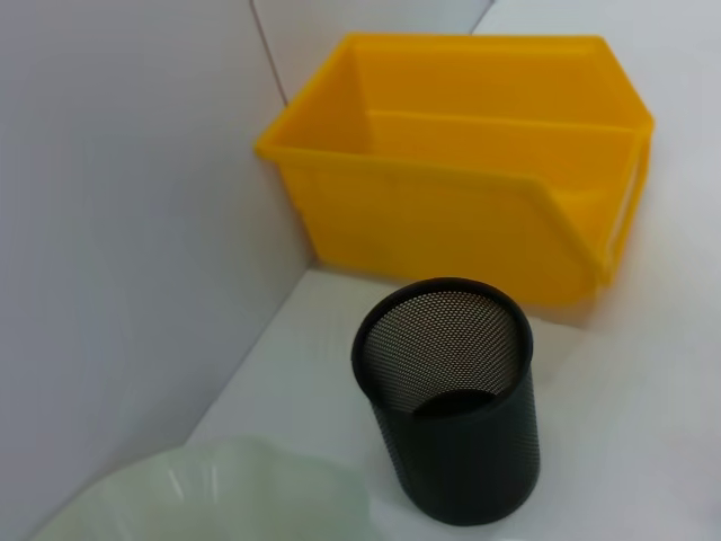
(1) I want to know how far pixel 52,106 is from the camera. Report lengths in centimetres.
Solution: approx. 31.0 cm
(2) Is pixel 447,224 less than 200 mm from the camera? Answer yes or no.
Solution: no
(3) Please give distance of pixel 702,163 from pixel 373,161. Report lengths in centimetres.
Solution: approx. 26.8 cm
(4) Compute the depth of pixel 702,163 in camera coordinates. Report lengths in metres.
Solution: approx. 0.509 m
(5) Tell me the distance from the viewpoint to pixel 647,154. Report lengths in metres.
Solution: approx. 0.458 m
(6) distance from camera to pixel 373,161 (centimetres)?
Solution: approx. 40.0 cm
